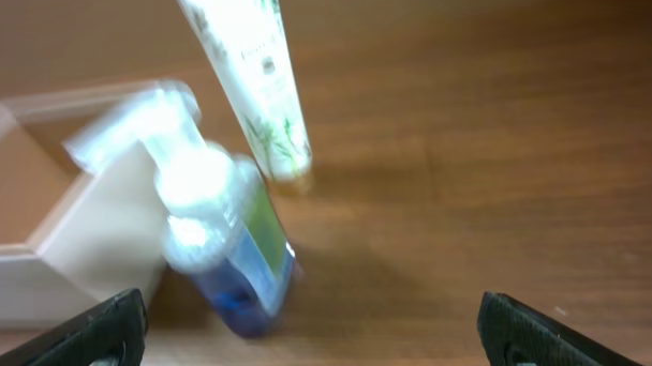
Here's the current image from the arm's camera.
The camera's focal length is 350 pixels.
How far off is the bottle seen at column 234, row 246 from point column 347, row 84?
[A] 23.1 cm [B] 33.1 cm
B
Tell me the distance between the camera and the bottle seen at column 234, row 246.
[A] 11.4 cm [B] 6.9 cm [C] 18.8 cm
C
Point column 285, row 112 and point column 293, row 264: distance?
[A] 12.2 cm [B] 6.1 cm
A
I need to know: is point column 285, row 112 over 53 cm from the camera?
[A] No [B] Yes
A
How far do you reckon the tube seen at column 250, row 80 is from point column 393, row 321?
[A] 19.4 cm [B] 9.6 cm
A
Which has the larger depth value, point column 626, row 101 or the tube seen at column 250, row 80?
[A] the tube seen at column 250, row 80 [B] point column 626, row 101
B
